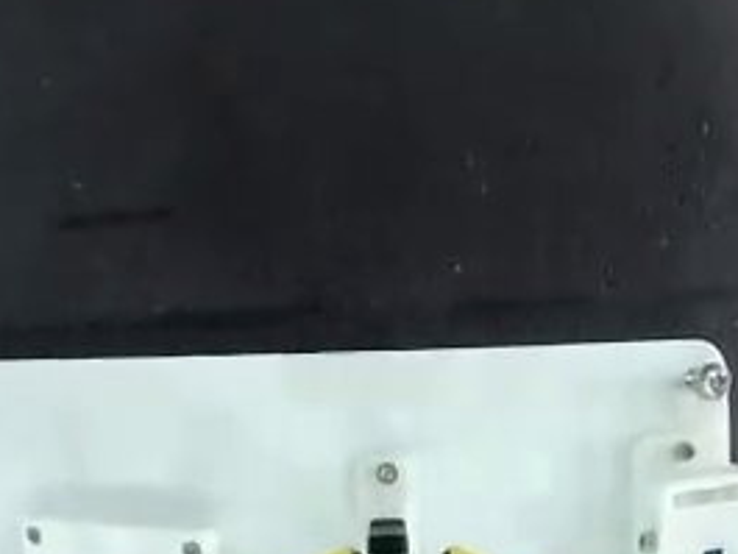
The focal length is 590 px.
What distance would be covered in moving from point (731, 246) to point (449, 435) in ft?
0.335

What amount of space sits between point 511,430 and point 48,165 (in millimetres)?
162

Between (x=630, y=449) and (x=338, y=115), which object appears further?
(x=338, y=115)

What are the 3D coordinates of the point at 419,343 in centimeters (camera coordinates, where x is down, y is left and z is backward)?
(1.7, -1.3, -15.3)

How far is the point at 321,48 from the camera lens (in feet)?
0.565

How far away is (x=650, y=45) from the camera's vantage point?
0.168m

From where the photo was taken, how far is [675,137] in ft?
0.527

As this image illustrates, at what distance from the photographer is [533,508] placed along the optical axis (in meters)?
0.135

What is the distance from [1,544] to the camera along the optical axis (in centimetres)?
14.0

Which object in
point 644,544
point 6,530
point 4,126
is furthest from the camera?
point 4,126

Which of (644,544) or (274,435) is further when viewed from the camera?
(274,435)

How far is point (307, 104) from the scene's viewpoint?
0.552 ft

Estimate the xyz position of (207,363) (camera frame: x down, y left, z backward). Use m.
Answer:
(0.021, 0.042, -0.147)

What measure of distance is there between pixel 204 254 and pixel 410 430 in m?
0.074

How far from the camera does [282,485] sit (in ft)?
0.458

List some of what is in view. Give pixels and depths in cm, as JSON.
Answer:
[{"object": "board", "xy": [129, 430], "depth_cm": 14.5}, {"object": "small black connector", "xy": [391, 544], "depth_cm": 11.2}]

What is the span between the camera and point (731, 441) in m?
0.141

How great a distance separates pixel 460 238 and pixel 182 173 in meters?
0.082
